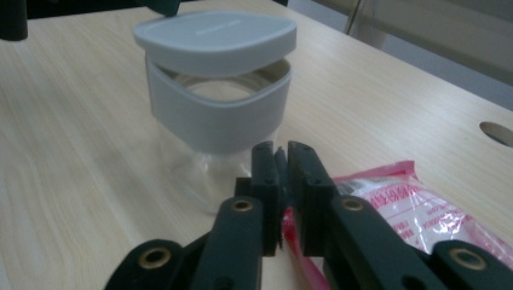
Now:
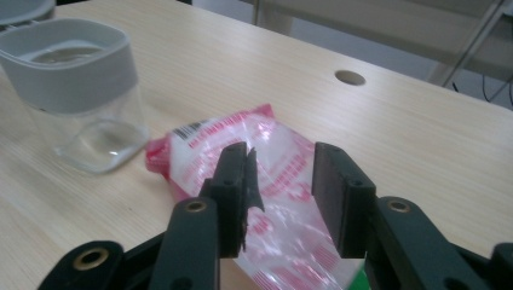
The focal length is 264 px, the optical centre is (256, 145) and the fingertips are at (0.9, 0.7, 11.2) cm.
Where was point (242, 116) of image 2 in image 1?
[406, 186]
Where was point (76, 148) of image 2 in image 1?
[187, 172]
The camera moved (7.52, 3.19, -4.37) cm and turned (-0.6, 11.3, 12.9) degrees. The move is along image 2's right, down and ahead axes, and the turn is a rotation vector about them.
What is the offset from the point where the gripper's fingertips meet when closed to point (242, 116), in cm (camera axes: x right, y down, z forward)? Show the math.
Match in image 1: (406, 186)
Lens distortion: small
Without the rotation = (406, 186) rotated by (0.6, -11.3, -12.9) degrees = (348, 154)
Shift in x = 348 - 242 = 106 px
Pixels from centre = 348 - 256 = 92 px
Depth = (focal length * move right - pixels from centre * move ahead) / shift = (264 * 7.52 - 92 * (-4.37)) / 106 = (1985.28 - (-402.04)) / 106 = 2387.32 / 106 = 22.5 cm
Right of the camera = (x - centre x) * depth / focal length = (242 - 256) * 22.5 / 264 = -1.2 cm
Down from the camera = (y - centre y) * depth / focal length = (116 - 145) * 22.5 / 264 = -2.5 cm
From the fingertips = (right, down, depth) - fingertips = (-1.2, -2.5, 22.5) - (0.9, 0.7, 11.2) = (-2.1, -3.2, 11.3) cm
Between the fingers? no
